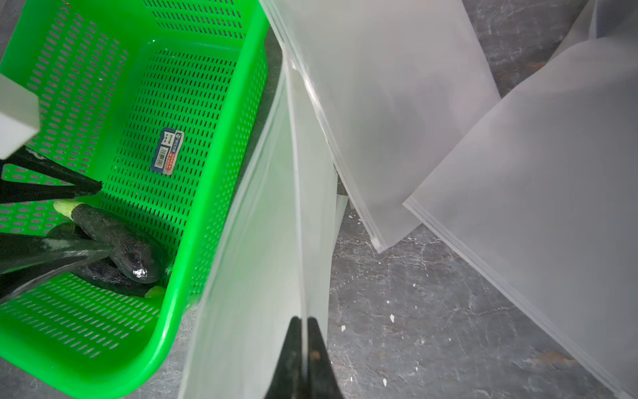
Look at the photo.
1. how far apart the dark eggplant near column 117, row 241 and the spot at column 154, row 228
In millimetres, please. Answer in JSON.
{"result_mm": 42}
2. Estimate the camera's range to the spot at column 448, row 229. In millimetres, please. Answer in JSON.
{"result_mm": 203}
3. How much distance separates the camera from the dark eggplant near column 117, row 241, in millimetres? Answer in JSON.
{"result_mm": 237}
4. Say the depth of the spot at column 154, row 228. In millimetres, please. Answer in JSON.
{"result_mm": 276}
